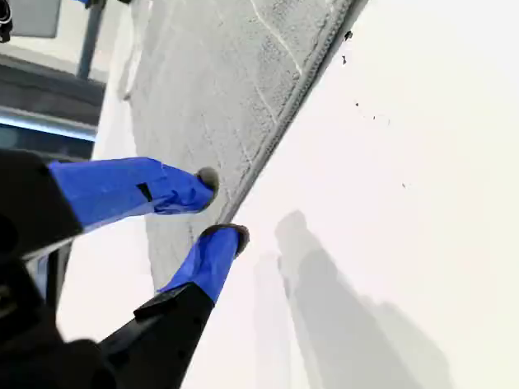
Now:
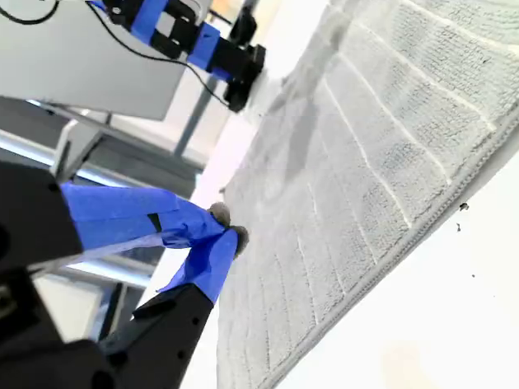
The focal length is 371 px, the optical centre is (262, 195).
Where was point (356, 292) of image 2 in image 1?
[260, 158]
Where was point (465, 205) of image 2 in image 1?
[349, 33]
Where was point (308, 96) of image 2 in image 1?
out of view
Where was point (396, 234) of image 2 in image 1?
[290, 85]
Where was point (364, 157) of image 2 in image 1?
[254, 12]
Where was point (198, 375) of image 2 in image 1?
[140, 283]
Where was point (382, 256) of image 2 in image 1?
[280, 113]
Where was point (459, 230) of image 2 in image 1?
[345, 62]
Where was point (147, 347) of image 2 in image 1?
on the gripper
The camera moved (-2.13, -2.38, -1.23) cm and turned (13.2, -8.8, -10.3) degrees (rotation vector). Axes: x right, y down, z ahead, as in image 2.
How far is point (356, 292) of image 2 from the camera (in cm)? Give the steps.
Match in image 1: (260, 158)
Lens distortion: small
Corrected for the turn = (260, 158) rotated by (-13.2, 8.8, 10.3) degrees = (316, 249)
Shift in y = 249 - 292 = -43 px
Pixels from centre = 249 - 195 = 54 px
Depth = (focal length * move down - pixels from centre * move ahead) / shift = (371 * (-2.38) - 54 * (-1.23)) / (-43) = (-882.98 - (-66.42)) / (-43) = -816.56 / (-43) = 19.0 cm
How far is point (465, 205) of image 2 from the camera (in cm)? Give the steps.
Match in image 1: (349, 33)
Lens distortion: small
Corrected for the turn = (349, 33) rotated by (-13.2, 8.8, 10.3) degrees = (424, 143)
Shift in y = 143 - 205 = -62 px
Pixels from centre = 143 - 195 = -52 px
Depth = (focal length * move down - pixels from centre * move ahead) / shift = (371 * (-2.38) - (-52) * (-1.23)) / (-62) = (-882.98 - 63.96) / (-62) = -946.94 / (-62) = 15.3 cm
